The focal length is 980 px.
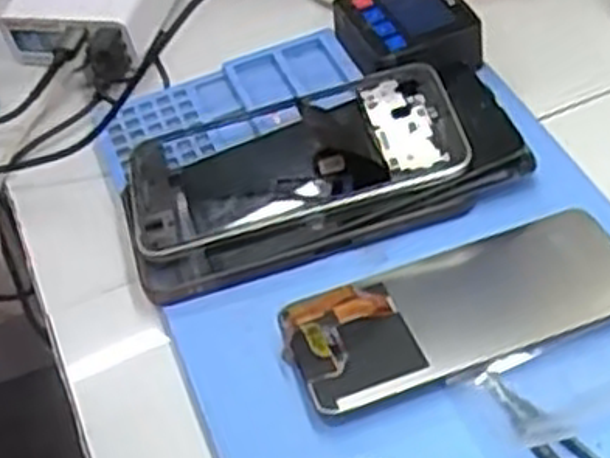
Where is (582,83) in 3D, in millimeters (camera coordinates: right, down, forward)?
(160, -84, 553)

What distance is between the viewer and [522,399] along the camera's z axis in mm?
407

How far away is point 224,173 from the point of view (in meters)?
0.510

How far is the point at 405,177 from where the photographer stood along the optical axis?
47.0cm

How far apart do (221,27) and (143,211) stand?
194mm

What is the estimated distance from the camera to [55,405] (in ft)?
4.577

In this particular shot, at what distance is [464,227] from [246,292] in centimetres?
11.0

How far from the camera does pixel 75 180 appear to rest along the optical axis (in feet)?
1.772

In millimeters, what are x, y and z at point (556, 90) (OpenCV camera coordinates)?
(145, -80, 553)

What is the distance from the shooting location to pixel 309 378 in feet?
1.384

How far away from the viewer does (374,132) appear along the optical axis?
492mm

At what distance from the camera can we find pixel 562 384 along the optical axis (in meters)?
0.410

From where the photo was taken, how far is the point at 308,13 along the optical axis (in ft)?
2.045

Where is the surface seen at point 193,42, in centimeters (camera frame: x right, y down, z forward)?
(-7.1, -12.1, 62.6)
